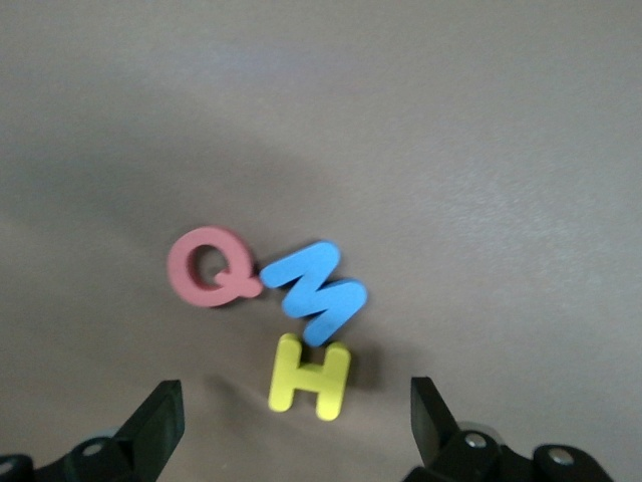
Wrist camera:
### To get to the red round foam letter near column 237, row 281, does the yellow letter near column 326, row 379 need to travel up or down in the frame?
up

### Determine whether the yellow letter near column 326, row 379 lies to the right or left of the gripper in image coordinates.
right

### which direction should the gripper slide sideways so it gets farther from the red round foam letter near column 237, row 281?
right

